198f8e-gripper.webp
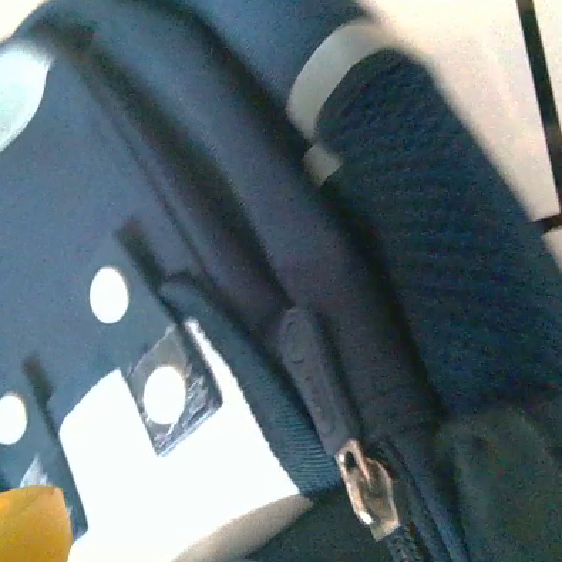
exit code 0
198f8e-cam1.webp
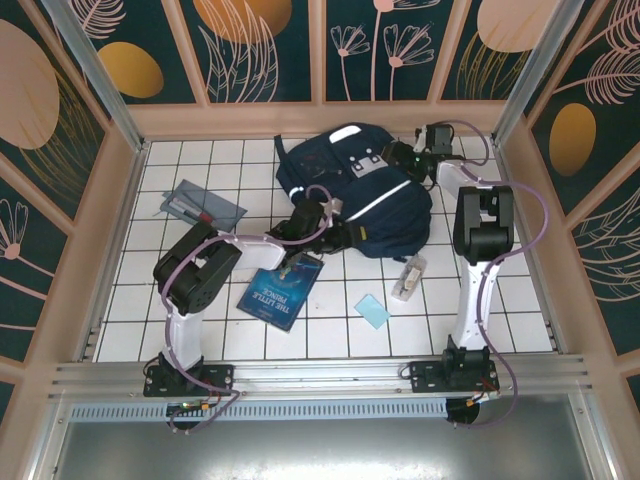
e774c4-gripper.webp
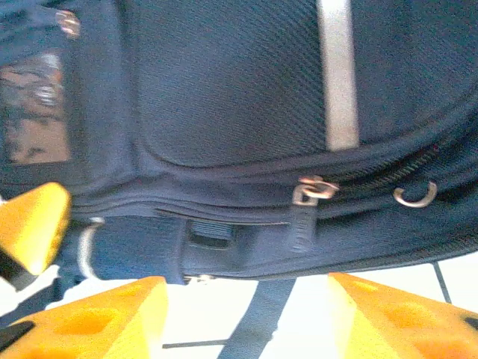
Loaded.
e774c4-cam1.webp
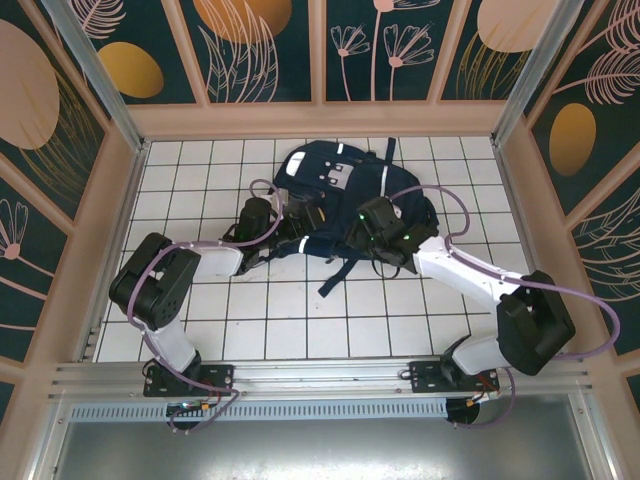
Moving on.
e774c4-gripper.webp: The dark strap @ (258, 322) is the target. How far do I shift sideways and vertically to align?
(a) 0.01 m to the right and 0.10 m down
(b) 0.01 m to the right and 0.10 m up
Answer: a
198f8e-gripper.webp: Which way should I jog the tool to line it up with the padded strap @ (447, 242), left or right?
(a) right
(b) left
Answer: a
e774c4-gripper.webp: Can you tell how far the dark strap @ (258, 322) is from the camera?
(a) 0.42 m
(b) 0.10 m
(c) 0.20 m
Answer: c
